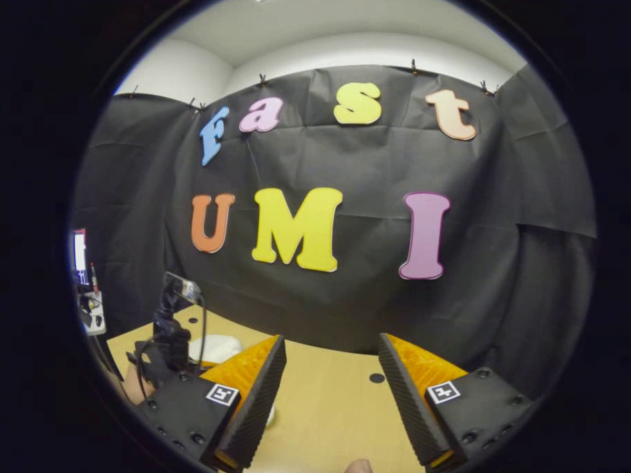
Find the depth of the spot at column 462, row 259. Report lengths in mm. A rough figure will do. 646 mm
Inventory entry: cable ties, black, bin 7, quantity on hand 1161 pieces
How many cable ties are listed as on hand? The entry lists 1161 pieces on hand.
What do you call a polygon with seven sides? A heptagon
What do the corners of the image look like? They are black, because the fisheye view only fills a roughly circular area.
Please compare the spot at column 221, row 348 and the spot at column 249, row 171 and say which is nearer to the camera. The spot at column 221, row 348
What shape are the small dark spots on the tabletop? They look round, or slightly oval from this angle.
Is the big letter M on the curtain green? No, the letter M is yellow.
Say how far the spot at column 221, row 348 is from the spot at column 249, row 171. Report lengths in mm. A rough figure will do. 821 mm
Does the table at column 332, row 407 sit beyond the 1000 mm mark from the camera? No
